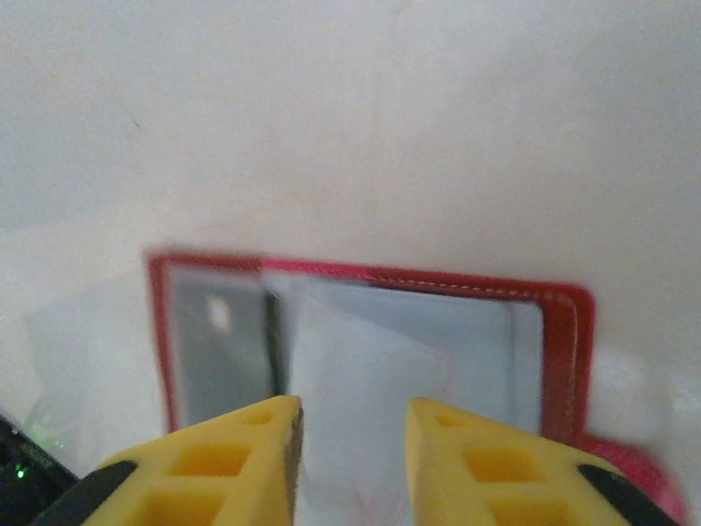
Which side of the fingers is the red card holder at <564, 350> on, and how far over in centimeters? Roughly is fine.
Right 5cm.
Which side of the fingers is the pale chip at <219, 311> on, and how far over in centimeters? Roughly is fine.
Left 5cm.
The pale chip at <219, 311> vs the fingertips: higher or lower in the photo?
Higher.
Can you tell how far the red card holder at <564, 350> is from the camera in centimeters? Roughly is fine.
11cm.
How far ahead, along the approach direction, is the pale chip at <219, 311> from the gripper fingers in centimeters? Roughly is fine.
8cm.
